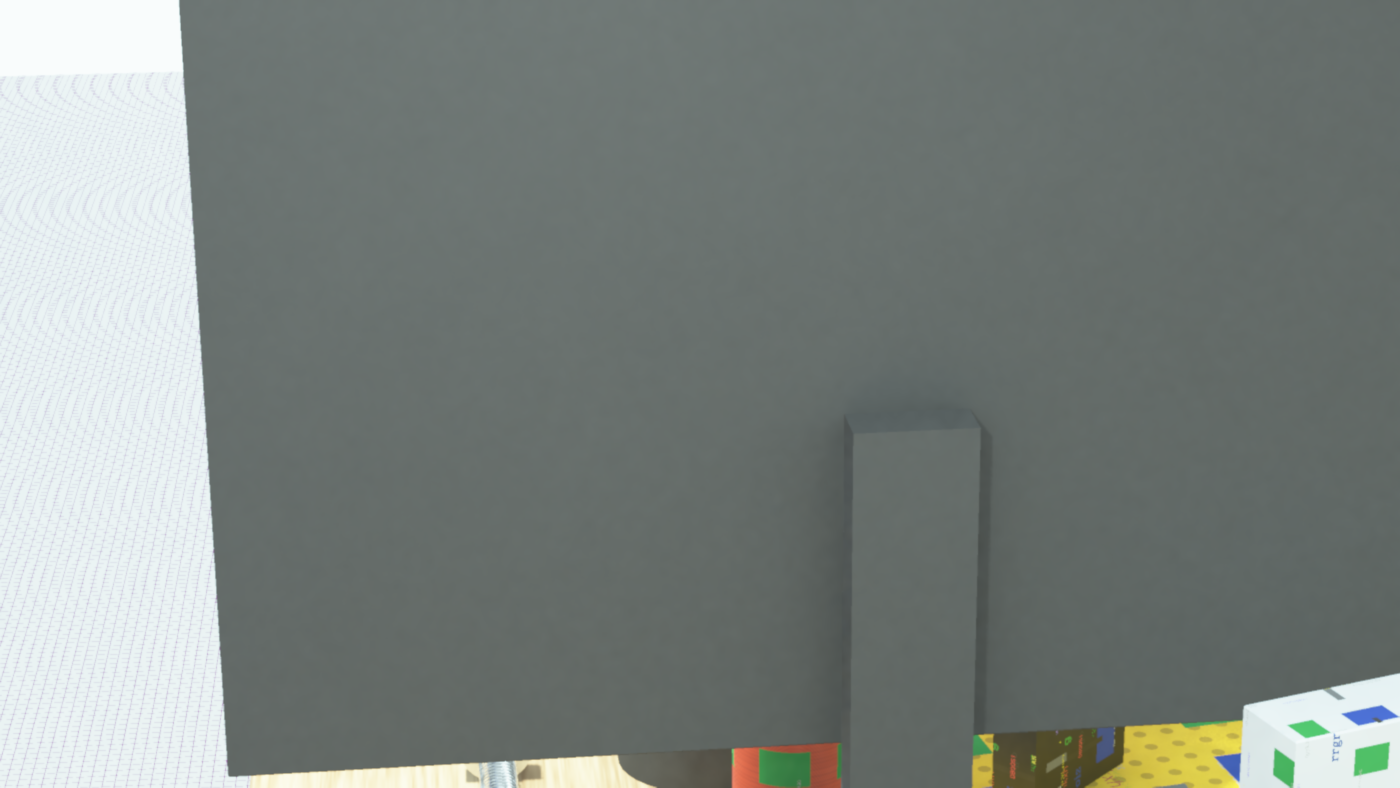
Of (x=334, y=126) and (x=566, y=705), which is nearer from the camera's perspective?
(x=334, y=126)

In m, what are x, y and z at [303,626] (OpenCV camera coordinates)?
(-0.172, 0.101, 1.357)

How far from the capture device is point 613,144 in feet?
4.27

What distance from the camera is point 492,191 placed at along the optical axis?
1.30 metres

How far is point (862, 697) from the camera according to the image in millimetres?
1369

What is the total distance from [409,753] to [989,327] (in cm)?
31.7

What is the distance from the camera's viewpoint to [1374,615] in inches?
55.65

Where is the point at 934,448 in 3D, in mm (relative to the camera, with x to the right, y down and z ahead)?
(100, 23, 1334)

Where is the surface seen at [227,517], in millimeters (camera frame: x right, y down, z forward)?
(-202, 53, 1336)

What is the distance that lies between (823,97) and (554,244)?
12.8 cm

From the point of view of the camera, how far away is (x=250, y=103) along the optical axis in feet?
4.19

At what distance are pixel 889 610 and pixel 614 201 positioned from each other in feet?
0.71

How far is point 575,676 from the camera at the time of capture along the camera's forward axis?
4.524ft

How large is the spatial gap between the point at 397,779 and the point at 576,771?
0.310ft

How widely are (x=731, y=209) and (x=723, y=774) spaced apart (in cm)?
41.7

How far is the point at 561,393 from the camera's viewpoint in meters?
1.33

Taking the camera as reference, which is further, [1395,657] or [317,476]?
[1395,657]

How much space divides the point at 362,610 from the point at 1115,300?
353 millimetres

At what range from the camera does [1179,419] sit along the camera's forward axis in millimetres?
1371

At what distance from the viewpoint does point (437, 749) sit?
1383 millimetres
